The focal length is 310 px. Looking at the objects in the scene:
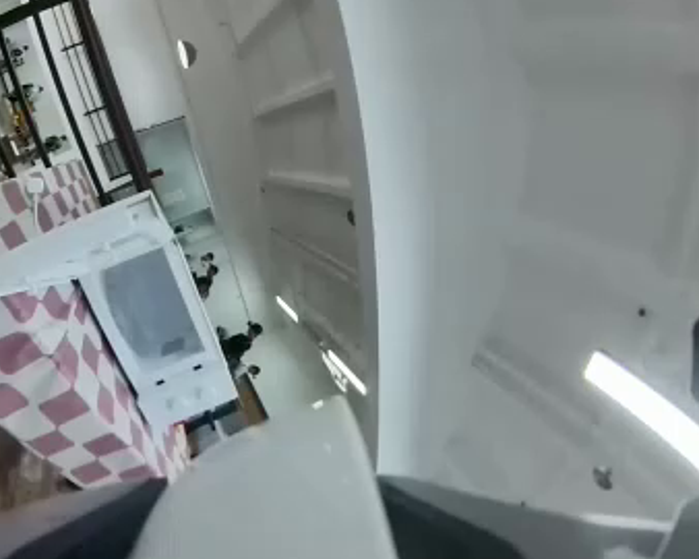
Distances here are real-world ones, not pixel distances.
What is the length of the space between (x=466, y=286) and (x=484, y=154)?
1.107m

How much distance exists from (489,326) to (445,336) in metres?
0.686

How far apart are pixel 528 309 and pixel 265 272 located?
5044 mm

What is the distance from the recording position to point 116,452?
45.8cm

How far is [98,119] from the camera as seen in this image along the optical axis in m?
3.482

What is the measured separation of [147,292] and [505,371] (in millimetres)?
3523

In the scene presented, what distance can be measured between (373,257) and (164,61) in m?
4.955

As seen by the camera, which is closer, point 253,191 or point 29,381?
point 29,381

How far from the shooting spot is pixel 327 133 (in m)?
4.198

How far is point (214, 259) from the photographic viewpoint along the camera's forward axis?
593.1 centimetres

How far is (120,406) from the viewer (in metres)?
0.512

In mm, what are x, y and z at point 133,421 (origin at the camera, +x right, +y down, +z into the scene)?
(-481, 324, 546)

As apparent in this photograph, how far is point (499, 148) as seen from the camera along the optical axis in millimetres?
2352

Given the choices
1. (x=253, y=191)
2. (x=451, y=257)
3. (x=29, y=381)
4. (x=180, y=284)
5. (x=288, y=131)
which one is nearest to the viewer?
(x=29, y=381)

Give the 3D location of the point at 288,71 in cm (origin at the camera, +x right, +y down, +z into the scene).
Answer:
(-70.8, -302.2, 413.1)

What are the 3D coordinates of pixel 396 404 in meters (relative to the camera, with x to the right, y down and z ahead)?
(0.508, 1.236, 3.059)

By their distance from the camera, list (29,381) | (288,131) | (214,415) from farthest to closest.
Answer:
(288,131) > (214,415) > (29,381)

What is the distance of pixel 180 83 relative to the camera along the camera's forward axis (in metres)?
4.343

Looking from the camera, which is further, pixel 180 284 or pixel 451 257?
pixel 451 257

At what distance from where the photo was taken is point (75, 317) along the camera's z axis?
0.460 m

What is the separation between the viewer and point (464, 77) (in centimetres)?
194.3

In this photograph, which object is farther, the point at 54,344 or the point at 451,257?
the point at 451,257

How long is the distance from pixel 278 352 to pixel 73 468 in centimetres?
610.3
